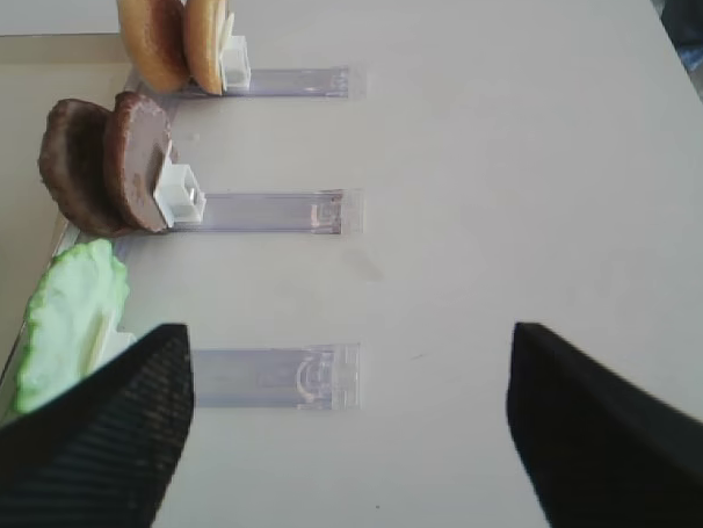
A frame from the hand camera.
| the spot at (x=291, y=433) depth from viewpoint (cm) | 27.9 |
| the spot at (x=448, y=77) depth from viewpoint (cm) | 42.7 |
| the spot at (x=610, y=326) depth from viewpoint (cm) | 31.2 |
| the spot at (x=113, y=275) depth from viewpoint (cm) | 28.3 |
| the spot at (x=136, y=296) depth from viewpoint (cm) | 31.7 |
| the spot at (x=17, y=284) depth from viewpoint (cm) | 31.2 |
